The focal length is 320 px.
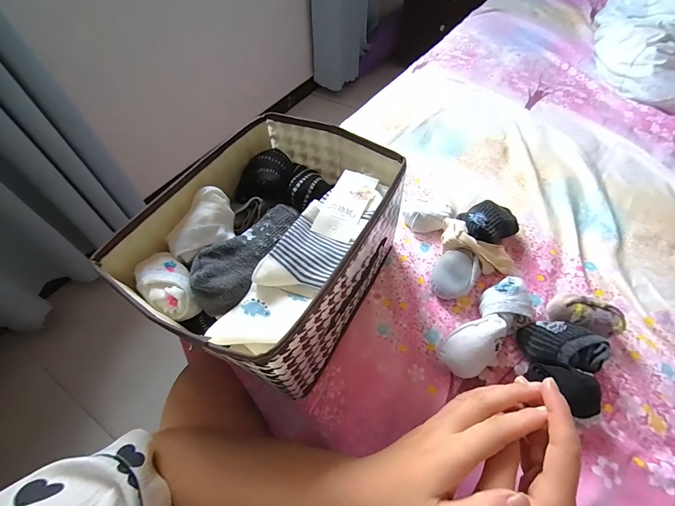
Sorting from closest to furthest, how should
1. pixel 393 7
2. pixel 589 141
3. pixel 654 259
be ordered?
pixel 654 259 < pixel 589 141 < pixel 393 7

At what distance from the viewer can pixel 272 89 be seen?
157.0cm

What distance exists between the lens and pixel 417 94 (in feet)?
2.39

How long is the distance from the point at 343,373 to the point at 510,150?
0.54 metres

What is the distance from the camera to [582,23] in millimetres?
1005

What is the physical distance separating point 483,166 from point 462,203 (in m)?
0.12

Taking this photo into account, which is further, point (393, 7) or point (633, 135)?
point (393, 7)

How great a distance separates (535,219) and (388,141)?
296 mm

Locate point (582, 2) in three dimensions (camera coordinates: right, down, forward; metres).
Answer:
(0.849, -0.869, 1.099)

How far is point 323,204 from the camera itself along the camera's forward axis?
0.34 m

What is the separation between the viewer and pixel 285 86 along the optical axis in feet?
5.41

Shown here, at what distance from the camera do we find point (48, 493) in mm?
234

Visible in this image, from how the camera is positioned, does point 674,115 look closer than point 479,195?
No

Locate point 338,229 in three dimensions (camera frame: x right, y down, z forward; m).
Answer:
(0.001, -0.024, 0.327)

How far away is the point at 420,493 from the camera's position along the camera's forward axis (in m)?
0.21

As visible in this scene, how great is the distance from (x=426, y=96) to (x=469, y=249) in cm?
47.0

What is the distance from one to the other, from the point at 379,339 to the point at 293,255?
167 millimetres

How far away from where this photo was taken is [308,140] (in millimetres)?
410

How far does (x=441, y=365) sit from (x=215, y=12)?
1.41 m

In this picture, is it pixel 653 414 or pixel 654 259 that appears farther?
pixel 654 259

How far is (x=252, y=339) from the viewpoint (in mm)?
277

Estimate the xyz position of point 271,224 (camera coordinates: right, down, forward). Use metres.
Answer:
(-0.073, -0.031, 0.350)

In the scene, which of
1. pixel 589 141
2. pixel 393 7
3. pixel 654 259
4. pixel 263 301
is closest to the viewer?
pixel 263 301
